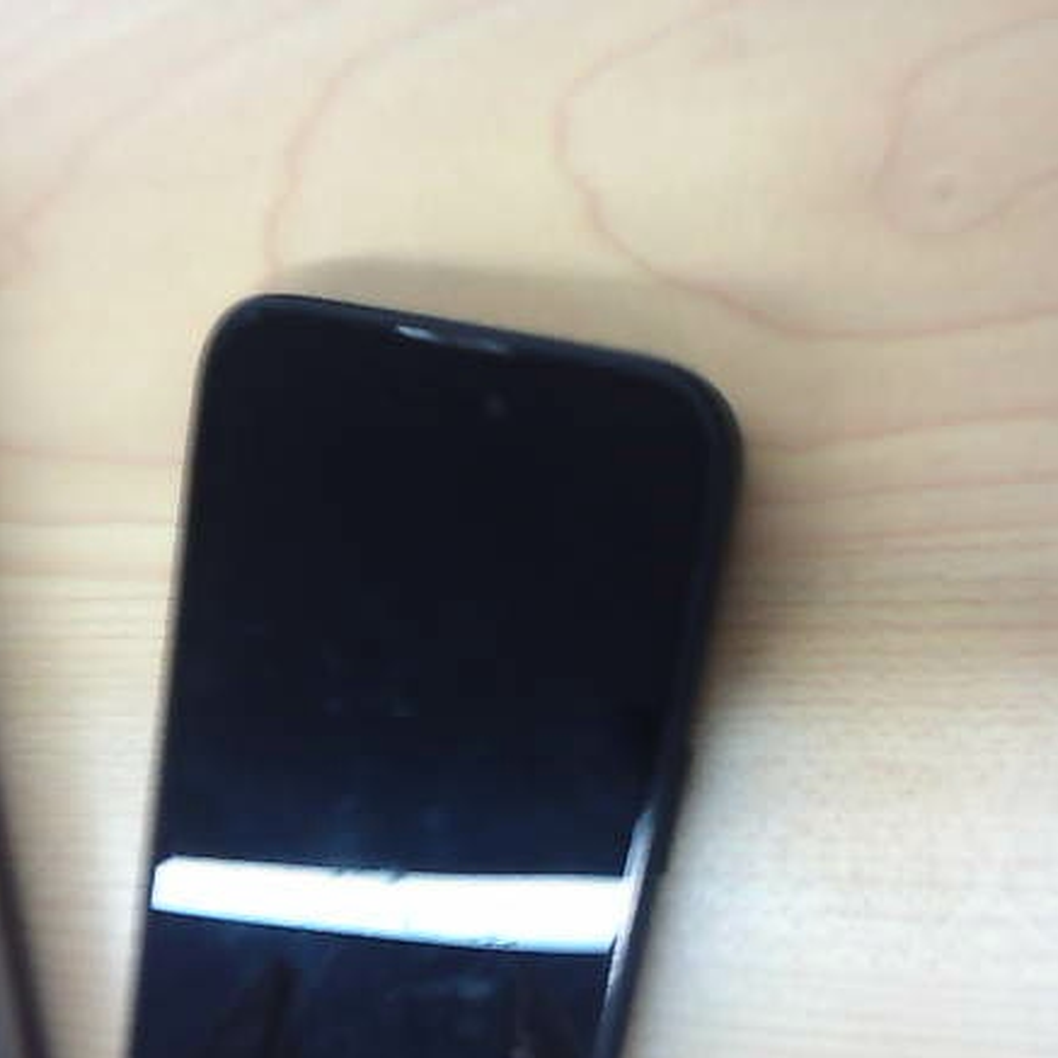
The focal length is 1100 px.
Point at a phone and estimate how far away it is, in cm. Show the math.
Location: (456, 526)
Endpoints: (166, 703), (677, 791)
Span in the image = √((677 - 166)² + (791 - 703)²) = 519 px
Real span ≈ 7.9 cm
Depth = focal length × real span / span in the image = 1100 × 7.9 / 519 = 16.7 cm
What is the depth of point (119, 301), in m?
0.178
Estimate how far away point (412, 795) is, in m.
0.160
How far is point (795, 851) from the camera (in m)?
0.156
